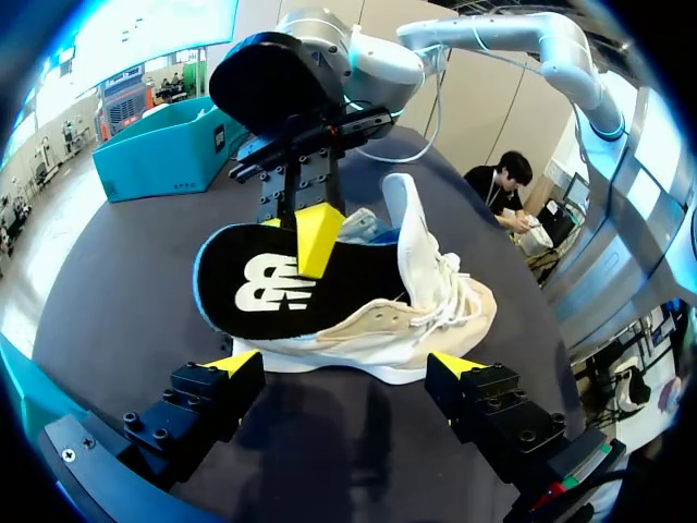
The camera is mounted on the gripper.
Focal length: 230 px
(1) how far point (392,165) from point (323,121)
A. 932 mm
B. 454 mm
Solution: B
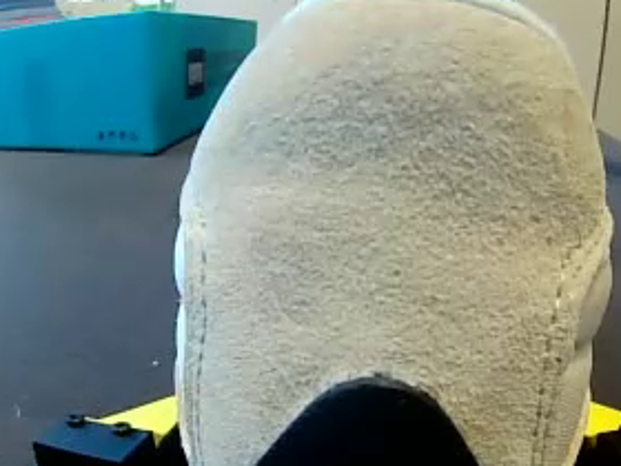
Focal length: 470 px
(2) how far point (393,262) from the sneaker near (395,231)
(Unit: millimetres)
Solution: 5 mm
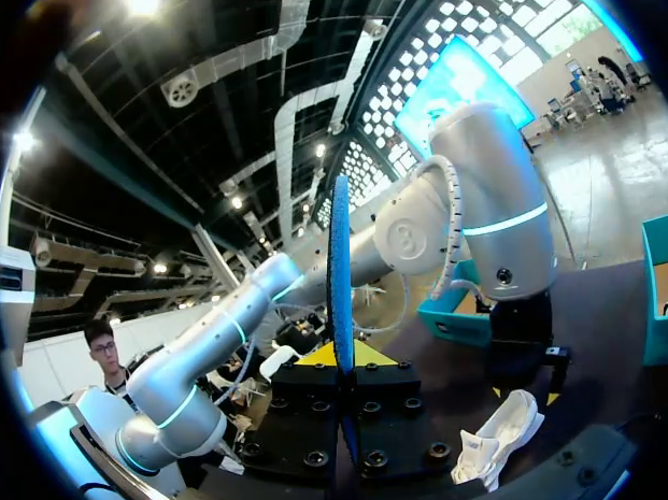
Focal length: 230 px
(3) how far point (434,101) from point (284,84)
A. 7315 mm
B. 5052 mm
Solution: B
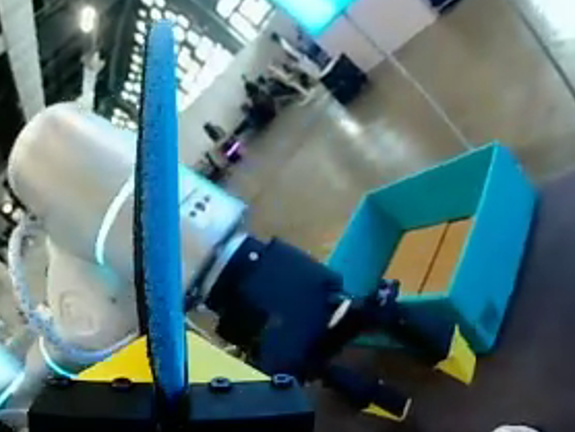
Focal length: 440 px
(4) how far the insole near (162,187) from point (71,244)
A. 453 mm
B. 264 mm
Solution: B
